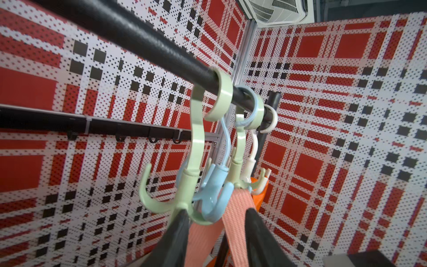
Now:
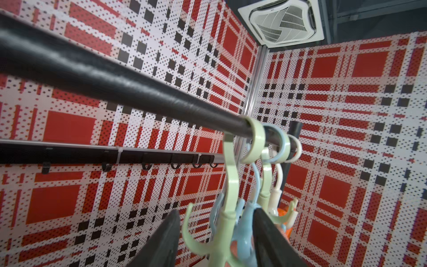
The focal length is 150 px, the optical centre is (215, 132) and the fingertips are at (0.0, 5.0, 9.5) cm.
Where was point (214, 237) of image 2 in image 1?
[176, 195]
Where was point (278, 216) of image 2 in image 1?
[250, 183]
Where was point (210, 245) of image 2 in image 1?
[171, 203]
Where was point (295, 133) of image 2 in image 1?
[273, 105]
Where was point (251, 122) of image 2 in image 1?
[218, 75]
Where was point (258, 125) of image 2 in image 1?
[226, 79]
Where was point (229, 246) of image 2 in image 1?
[190, 202]
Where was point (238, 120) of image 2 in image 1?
[207, 71]
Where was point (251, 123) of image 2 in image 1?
[218, 75]
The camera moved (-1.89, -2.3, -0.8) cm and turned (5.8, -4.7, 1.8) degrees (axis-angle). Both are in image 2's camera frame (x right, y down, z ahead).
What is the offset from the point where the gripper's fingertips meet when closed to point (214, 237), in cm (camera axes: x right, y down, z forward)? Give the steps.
Same point in image 1: (176, 195)
Lens distortion: small, but non-square pixels can throw off triangulation
Depth ≈ 13.5 cm
Right of the camera ≈ -0.1 cm
Down from the camera ≈ 8.8 cm
From the fingertips = (right, down, depth) - fingertips = (-0.1, 8.8, 13.5) - (0.0, 5.0, 9.5) = (-0.1, 3.8, 4.0) cm
Between the fingers? no
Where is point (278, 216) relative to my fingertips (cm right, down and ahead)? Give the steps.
Same point in image 1: (250, 183)
Lens distortion: small, but non-square pixels can throw off triangulation
Depth ≈ 22.1 cm
Right of the camera ≈ 9.2 cm
Down from the camera ≈ 11.6 cm
From the fingertips = (right, down, depth) - fingertips = (9.2, 11.6, 22.1) - (0.0, 5.0, 9.5) = (9.2, 6.6, 12.6) cm
Between the fingers? no
